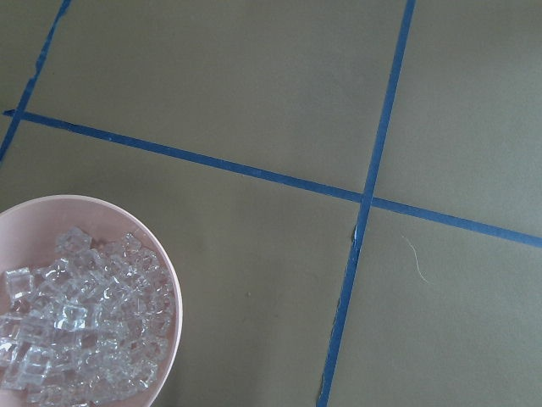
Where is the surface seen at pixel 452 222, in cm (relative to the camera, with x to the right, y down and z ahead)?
(18.9, 2.1, 41.1)

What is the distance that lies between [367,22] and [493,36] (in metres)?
0.14

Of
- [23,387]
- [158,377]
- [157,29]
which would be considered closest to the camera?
[158,377]

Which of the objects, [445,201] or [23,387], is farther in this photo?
[445,201]

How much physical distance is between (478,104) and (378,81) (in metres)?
0.11

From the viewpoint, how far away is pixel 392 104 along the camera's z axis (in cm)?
43.8

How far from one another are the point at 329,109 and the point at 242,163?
0.374 ft

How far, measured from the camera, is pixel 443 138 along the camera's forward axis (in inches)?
16.87

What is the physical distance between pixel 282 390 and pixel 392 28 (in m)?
0.41

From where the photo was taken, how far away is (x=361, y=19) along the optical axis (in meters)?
0.46

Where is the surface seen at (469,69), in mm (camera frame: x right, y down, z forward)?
(224, -151, 444)

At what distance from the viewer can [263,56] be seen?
17.85 inches

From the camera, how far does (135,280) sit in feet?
1.19

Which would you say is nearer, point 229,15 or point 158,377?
point 158,377

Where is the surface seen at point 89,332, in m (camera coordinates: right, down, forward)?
(-0.164, 0.117, 0.352)

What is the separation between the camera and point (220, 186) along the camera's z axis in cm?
42.4

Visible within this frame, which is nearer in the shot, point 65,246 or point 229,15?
point 65,246

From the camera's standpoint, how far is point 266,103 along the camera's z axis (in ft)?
1.45

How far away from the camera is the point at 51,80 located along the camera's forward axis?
45.4 cm

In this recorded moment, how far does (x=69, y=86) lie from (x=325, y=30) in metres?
0.30

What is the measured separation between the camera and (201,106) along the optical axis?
44.3 cm

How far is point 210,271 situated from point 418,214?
8.92 inches

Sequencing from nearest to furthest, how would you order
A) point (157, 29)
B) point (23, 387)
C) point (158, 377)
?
point (158, 377), point (23, 387), point (157, 29)
